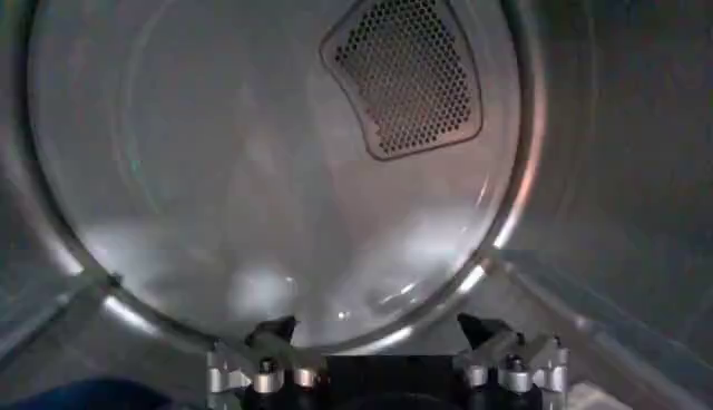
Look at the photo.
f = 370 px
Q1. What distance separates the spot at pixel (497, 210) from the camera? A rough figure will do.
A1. 50cm, roughly.

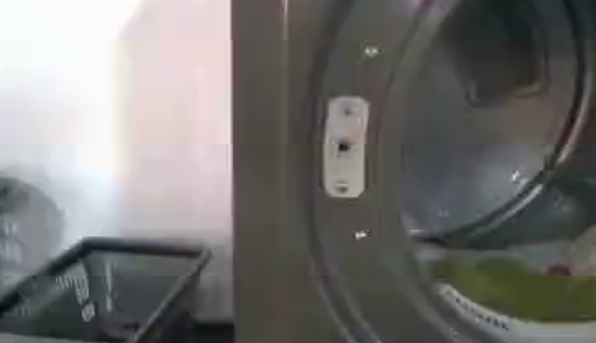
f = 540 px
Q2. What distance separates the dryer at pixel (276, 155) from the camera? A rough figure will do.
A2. 5cm, roughly.

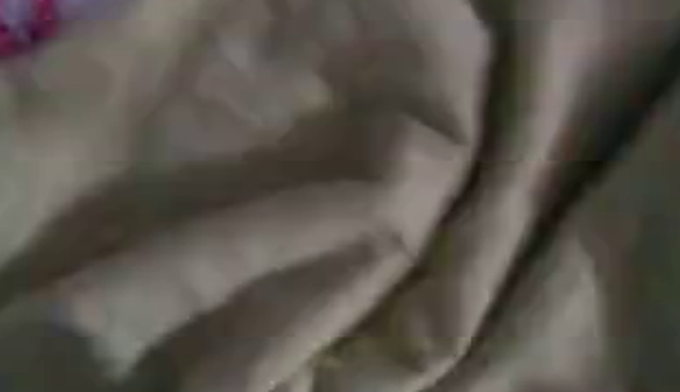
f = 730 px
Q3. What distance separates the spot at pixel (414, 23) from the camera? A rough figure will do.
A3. 24cm, roughly.

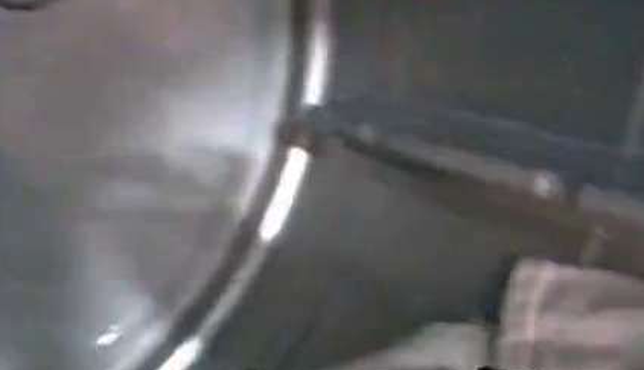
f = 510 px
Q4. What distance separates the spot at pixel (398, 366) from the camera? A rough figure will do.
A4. 28cm, roughly.

